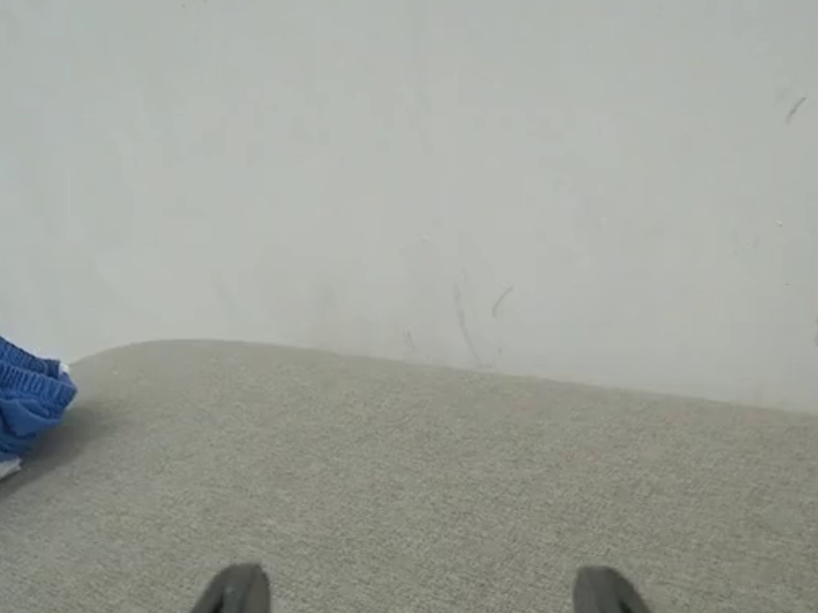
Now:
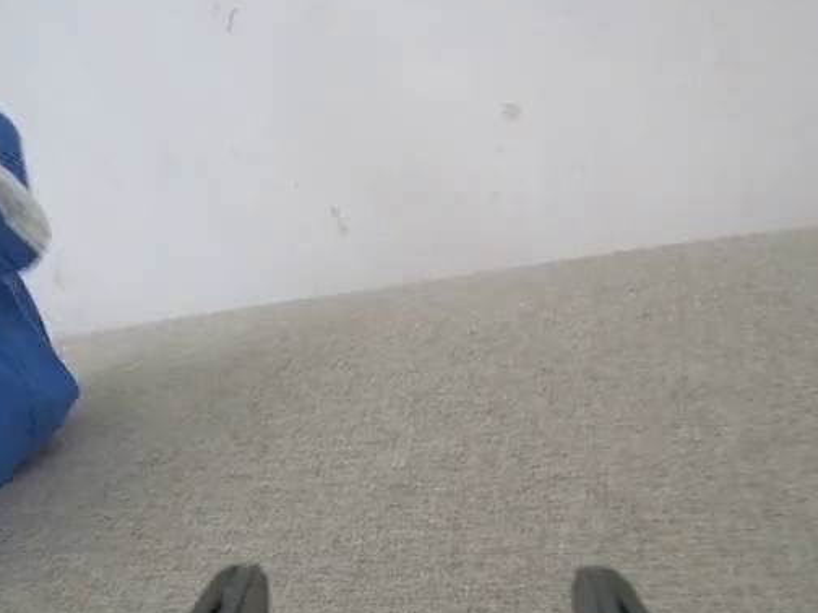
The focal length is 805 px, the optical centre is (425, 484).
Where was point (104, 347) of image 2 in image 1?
[585, 415]
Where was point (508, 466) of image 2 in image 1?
out of view
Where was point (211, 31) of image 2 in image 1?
[765, 113]
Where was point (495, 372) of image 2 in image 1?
out of view
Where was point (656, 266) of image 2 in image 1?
out of view
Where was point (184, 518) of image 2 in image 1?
out of view
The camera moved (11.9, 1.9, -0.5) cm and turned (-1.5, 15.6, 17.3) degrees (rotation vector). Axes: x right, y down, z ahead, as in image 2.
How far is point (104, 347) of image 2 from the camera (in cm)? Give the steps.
Same point in image 1: (585, 415)
Lens distortion: small
Corrected for the turn = (585, 415) rotated by (1.5, -15.6, -17.3) degrees = (336, 384)
Shift in x = 336 - 104 = 232 px
Pixels from centre = 336 - 425 = -89 px
Depth = (focal length × move right - pixels from centre × move ahead) / shift = (805 × 11.9 - (-89) × (-0.5)) / 232 = (9579.5 - 44.5) / 232 = 9535 / 232 = 41.1 cm
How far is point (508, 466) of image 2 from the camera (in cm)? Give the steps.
Same point in image 1: out of view, so can't triangulate
Depth by eye ≈ 23.9 cm
